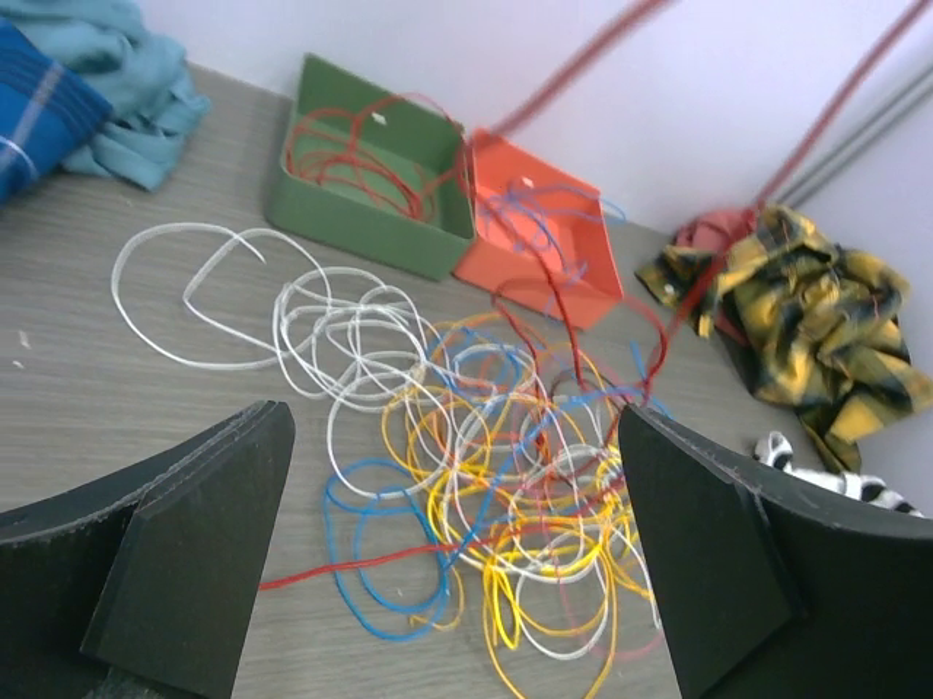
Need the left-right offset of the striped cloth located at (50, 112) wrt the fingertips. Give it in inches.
Roughly 10.6 in left for the striped cloth located at (50, 112).
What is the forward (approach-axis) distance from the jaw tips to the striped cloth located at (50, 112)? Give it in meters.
I'd say 0.280 m.
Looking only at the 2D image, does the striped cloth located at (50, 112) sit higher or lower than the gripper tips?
The striped cloth located at (50, 112) is higher in the 2D image.
